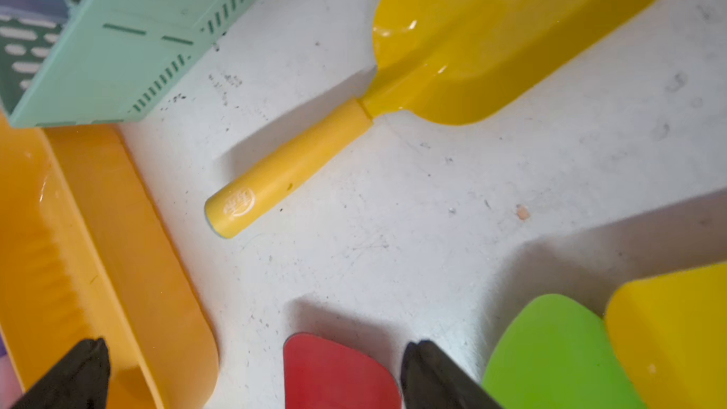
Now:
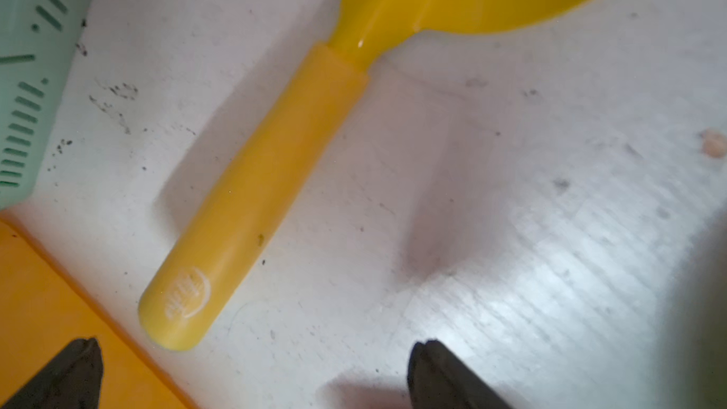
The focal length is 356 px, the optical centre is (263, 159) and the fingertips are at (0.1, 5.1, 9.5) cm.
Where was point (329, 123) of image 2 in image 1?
[346, 138]
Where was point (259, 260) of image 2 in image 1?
[282, 204]
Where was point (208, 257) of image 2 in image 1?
[259, 185]
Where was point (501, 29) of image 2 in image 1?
[442, 123]
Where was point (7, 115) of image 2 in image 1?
[162, 70]
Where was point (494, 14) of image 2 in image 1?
[441, 114]
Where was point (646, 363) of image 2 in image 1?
[469, 323]
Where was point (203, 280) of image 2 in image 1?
[252, 197]
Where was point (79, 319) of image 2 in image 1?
[145, 212]
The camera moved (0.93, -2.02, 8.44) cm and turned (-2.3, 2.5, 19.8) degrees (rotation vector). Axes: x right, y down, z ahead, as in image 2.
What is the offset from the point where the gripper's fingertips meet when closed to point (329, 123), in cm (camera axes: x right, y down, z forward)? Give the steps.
Same point in image 1: (346, 138)
Lens distortion: small
Corrected for the turn = (346, 138) rotated by (2.3, -2.5, -19.8) degrees = (316, 100)
Disparity in y = 100 - 123 = -23 px
Pixels from centre = 100 - 159 = -59 px
Depth = (focal length · move down - pixels from centre · move ahead) / disparity = (356 · (-2.02) - (-59) · 8.44) / (-23) = (-719.12 - (-497.96)) / (-23) = -221.16 / (-23) = 9.6 cm
Right of the camera = (x - centre x) · depth / focal length = (329 - 263) · 9.6 / 356 = 1.8 cm
Down from the camera = (y - centre y) · depth / focal length = (123 - 159) · 9.6 / 356 = -1.0 cm
Offset = (right, down, depth) - fingertips = (1.8, -1.0, 9.6) - (0.1, 5.1, 9.5) = (1.7, -6.1, 0.1) cm
If I closed now, would that point be between the fingertips? no
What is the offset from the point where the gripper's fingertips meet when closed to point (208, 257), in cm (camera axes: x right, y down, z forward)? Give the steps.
Same point in image 1: (259, 185)
Lens distortion: small
Corrected for the turn = (259, 185) rotated by (2.3, -2.5, -19.8) degrees = (250, 173)
Disparity in y = 173 - 257 = -84 px
Pixels from centre = 173 - 159 = 14 px
Depth = (focal length · move down - pixels from centre · move ahead) / disparity = (356 · (-2.02) - 14 · 8.44) / (-84) = (-719.12 - 118.16) / (-84) = -837.28 / (-84) = 10.0 cm
Right of the camera ≈ -1.5 cm
Down from the camera ≈ 2.5 cm
Offset = (right, down, depth) - fingertips = (-1.5, 2.5, 10.0) - (0.1, 5.1, 9.5) = (-1.6, -2.6, 0.5) cm
If I closed now, would that point be between the fingertips? no
